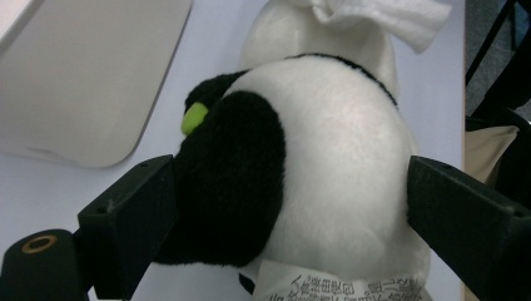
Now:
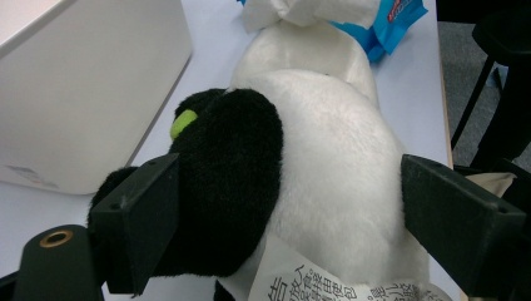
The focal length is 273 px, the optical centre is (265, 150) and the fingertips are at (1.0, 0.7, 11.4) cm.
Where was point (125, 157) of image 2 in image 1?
[137, 130]
